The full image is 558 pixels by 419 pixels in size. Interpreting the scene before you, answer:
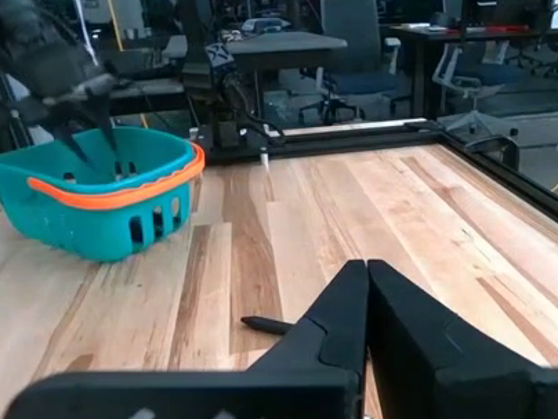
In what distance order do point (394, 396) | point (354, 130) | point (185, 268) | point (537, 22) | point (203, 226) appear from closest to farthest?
point (394, 396), point (185, 268), point (203, 226), point (354, 130), point (537, 22)

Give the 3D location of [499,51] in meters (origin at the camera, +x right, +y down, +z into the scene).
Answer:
(1.678, -1.200, 3.236)

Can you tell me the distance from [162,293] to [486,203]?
0.407 m

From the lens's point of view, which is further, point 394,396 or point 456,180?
point 456,180

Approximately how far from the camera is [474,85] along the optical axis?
313.9 centimetres

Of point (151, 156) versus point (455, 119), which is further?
point (455, 119)

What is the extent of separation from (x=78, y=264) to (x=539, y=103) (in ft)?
15.039

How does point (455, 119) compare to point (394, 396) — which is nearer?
point (394, 396)

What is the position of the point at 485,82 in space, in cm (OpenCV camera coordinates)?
(151.9, -93.5, 314.2)

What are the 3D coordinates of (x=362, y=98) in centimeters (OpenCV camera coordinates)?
(63.5, -83.3, 332.7)

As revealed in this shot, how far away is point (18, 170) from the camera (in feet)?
1.502

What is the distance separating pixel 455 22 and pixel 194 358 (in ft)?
8.488

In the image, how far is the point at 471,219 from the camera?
1.708 ft

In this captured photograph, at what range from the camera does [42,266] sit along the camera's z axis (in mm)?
493

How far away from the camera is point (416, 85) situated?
9.250ft

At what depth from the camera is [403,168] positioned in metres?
0.700

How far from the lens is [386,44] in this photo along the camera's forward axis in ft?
10.598

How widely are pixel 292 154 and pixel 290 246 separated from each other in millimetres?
330

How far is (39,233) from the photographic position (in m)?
0.514

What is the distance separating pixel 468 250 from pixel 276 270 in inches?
7.94

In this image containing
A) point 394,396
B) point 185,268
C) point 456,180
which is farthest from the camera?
point 456,180

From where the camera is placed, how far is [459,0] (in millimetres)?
2330

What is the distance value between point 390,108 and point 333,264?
3036 mm
